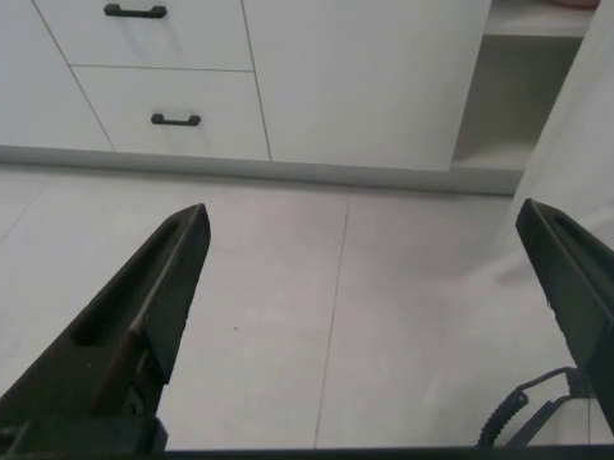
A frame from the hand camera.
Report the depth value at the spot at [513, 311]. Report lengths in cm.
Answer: around 80.9 centimetres
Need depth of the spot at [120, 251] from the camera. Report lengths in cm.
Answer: around 97.9 centimetres
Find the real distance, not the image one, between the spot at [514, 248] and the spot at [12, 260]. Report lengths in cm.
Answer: around 111.2 centimetres
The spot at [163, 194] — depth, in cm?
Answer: around 108.4 centimetres
